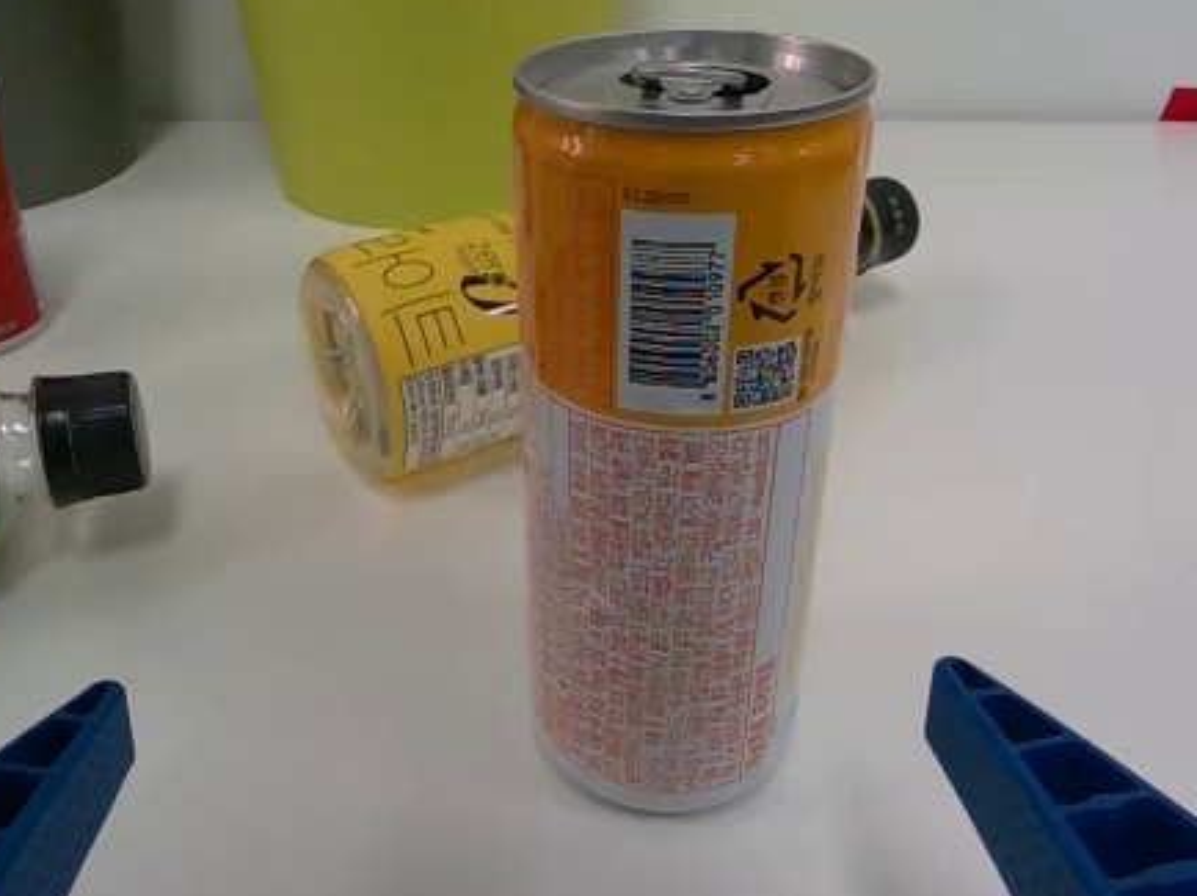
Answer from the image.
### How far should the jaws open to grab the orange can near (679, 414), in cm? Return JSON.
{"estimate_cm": 4.8}

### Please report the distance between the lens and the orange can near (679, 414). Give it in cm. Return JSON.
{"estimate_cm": 15.6}

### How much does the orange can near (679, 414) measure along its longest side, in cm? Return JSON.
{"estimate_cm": 13.8}

